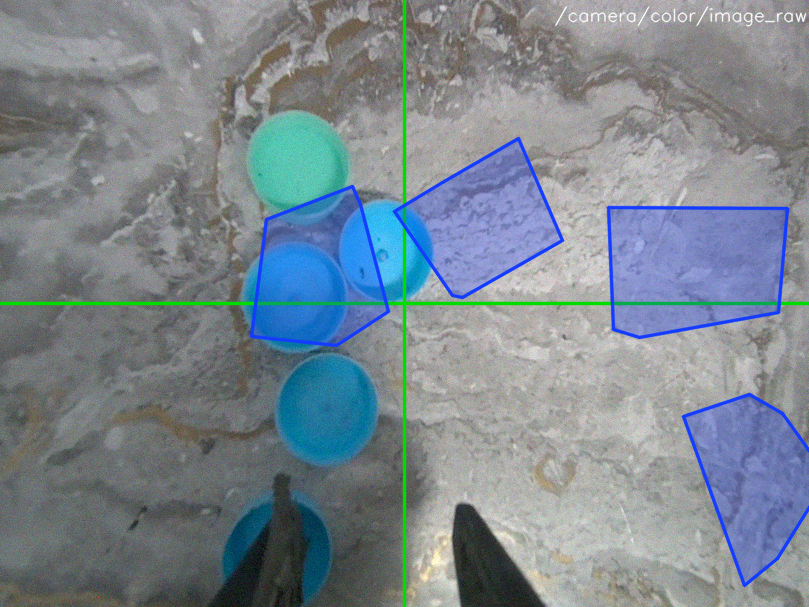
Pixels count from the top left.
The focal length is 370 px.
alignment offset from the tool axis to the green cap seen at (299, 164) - Left: 2.0 centimeters, then up: 7.7 centimeters
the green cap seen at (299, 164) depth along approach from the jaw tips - 4.1 centimeters
